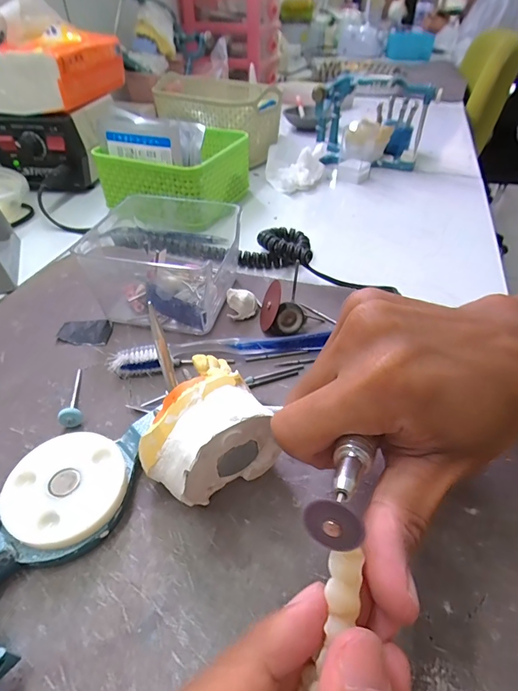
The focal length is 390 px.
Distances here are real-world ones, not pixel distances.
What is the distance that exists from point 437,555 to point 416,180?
478 mm

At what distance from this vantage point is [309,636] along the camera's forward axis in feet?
0.330

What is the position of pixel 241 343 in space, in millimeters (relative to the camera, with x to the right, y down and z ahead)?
(-12, -1, 269)

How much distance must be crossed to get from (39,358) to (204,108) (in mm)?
388

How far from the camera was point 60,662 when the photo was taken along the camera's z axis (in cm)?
15.0

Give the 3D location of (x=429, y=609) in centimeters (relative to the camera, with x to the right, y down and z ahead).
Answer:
(7.1, 10.9, 16.3)

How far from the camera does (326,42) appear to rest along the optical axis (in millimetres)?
1453

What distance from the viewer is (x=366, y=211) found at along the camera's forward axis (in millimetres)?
432

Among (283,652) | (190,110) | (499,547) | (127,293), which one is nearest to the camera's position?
(283,652)

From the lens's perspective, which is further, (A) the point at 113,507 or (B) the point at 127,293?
(B) the point at 127,293

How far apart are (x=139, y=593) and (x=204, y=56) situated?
2.600 ft

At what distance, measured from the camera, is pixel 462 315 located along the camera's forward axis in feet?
0.535

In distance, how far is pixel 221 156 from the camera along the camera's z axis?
40.1 cm

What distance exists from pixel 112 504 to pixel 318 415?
111 millimetres

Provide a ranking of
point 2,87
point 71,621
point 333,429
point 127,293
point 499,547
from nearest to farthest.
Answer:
point 333,429
point 71,621
point 499,547
point 127,293
point 2,87

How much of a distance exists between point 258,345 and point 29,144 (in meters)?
0.386

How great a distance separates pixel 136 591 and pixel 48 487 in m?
0.063

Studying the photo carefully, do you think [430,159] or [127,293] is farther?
[430,159]

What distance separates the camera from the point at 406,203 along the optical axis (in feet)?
1.498

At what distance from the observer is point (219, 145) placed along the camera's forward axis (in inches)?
18.42

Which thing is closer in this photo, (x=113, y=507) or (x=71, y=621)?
(x=71, y=621)

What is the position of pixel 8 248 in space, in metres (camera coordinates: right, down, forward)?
(-0.236, -0.091, 0.369)

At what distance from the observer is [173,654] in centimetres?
15.2
